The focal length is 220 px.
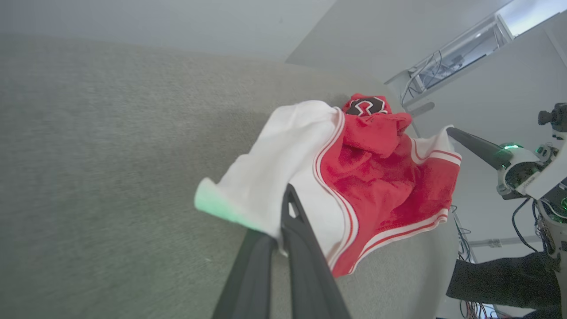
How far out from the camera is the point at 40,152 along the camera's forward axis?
0.13 metres

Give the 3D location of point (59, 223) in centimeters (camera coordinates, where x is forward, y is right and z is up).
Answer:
(12.6, -13.5, -4.2)

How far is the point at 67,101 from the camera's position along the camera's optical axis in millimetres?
152

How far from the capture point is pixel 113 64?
0.18 metres

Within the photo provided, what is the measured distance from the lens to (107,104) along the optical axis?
0.17 meters

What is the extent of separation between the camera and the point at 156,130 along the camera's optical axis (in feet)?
0.59

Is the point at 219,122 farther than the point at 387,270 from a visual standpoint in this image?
No

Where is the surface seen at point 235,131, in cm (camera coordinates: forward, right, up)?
(22.3, -4.7, 2.3)

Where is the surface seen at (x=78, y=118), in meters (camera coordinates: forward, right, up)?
(0.152, -0.146, 0.025)

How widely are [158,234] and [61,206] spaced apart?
0.06 meters

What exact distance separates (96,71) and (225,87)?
0.11 meters

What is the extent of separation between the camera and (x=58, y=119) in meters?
0.14

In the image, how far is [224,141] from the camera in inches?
8.32

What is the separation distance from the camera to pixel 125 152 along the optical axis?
0.16 m

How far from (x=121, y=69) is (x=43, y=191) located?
0.366 feet

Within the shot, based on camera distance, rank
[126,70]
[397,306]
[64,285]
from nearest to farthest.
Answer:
[64,285], [126,70], [397,306]

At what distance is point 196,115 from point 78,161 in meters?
0.09

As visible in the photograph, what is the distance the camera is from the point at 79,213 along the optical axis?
13.3cm

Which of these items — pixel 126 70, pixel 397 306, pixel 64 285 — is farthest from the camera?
pixel 397 306

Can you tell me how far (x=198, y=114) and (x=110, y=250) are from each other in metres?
0.13

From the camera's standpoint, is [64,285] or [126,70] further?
[126,70]

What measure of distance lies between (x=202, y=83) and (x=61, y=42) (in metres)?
0.11
